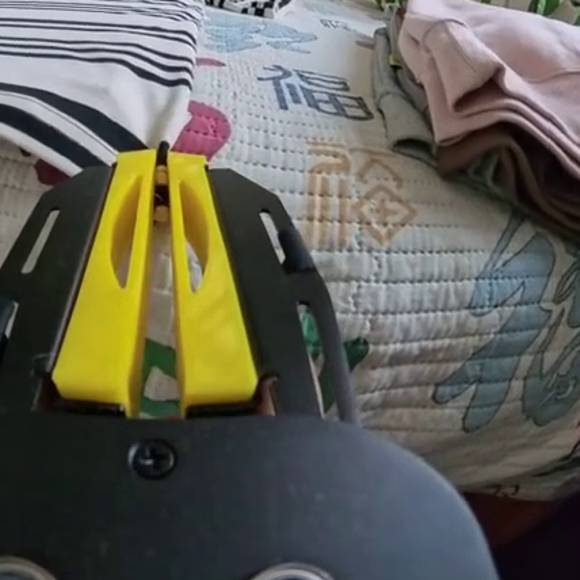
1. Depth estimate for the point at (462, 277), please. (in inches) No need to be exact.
around 17 in
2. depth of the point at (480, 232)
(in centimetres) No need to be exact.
around 46 cm
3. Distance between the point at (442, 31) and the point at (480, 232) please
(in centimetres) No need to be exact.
around 28 cm
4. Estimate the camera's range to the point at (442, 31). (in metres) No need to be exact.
around 0.47 m
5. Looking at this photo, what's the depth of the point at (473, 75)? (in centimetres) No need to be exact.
around 41 cm
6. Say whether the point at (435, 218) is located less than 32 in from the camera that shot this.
yep
